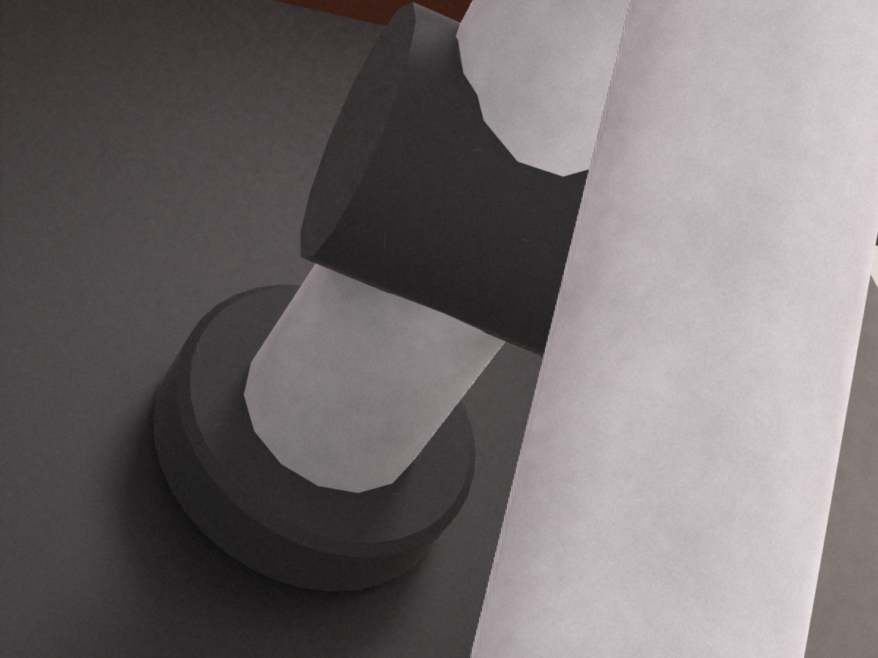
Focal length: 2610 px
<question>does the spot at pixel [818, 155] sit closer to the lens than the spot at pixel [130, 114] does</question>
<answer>yes</answer>
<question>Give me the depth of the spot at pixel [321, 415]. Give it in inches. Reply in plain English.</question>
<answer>Somewhere near 38.5 inches.</answer>
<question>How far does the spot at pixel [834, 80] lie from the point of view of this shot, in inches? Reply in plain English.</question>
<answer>25.5 inches.</answer>
